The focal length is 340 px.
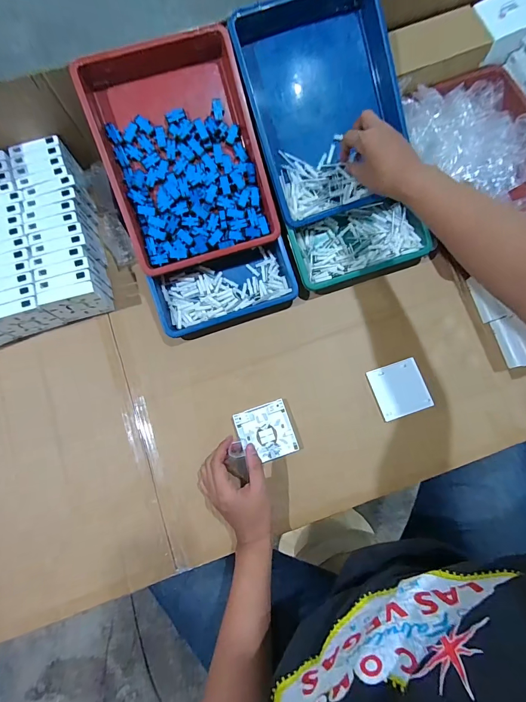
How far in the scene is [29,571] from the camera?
526 mm

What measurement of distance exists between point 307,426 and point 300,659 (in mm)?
294

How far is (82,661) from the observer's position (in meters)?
1.155

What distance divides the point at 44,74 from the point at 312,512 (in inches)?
30.35

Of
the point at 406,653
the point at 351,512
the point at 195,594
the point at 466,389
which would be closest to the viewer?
the point at 406,653

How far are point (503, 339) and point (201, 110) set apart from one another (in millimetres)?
640

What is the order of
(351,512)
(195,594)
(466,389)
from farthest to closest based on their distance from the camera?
1. (351,512)
2. (466,389)
3. (195,594)

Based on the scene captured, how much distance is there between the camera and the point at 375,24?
0.525m

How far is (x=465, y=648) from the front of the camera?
22.9 cm

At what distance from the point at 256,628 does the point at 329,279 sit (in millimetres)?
514

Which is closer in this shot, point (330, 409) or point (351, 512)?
point (330, 409)

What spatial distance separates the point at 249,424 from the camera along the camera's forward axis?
554 mm

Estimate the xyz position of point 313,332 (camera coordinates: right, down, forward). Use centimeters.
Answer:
(8.9, -3.3, 58.9)

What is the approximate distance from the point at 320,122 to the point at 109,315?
1.613 feet

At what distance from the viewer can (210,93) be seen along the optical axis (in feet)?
1.827

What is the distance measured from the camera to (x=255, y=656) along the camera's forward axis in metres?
0.388

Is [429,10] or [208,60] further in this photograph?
[429,10]

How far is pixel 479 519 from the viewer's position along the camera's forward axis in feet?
1.633

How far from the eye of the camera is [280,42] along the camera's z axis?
1.750 ft

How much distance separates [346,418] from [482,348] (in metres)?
0.264

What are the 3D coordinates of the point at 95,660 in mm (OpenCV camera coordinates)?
(-565, 1046, 1133)

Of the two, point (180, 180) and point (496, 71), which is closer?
point (180, 180)

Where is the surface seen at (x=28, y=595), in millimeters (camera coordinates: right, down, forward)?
(-358, 373, 511)
